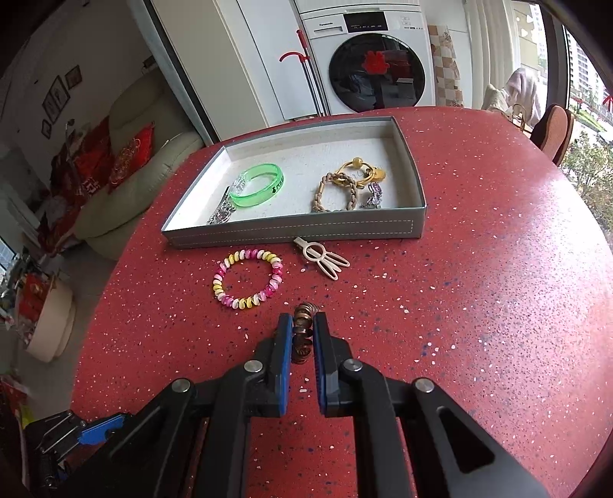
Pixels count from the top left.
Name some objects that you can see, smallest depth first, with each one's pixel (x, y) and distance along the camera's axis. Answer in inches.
- colorful beaded bracelet: [229, 301]; 7.9 in
- brown braided bracelet: [317, 207]; 9.3 in
- green wristband: [265, 194]; 10.7 in
- gray shallow box: [305, 153]; 12.9 in
- beige sofa: [107, 222]; 38.0 in
- red cushion: [138, 152]; 40.4 in

